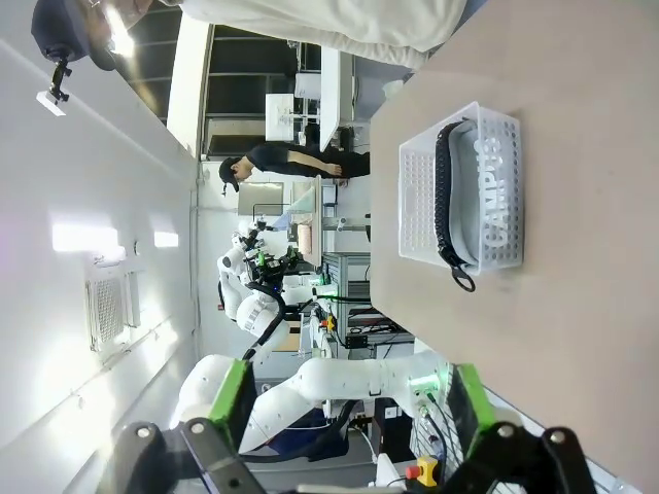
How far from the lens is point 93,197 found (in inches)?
91.39

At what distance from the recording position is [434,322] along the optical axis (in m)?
0.708

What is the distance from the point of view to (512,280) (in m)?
0.459

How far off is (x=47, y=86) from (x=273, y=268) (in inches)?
73.96

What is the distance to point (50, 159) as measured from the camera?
173.7cm

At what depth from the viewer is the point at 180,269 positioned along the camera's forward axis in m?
4.571

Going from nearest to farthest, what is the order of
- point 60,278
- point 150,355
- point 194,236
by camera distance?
point 60,278, point 150,355, point 194,236

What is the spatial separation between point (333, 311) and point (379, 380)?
1.629 m

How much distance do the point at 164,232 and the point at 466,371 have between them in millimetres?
4295

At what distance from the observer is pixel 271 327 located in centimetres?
110.1

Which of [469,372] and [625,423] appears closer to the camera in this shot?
[469,372]

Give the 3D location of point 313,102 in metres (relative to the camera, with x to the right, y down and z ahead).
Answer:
(-0.226, -2.073, 4.697)

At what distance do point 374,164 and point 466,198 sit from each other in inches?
27.00

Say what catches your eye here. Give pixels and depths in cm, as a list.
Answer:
- basket (417,196): 67.9 cm

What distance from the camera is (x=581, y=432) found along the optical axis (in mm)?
306

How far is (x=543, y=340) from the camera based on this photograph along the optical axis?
0.391 m

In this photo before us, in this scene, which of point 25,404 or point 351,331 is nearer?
point 25,404

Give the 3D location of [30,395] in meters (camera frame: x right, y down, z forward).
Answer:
(-1.635, 0.760, 1.443)
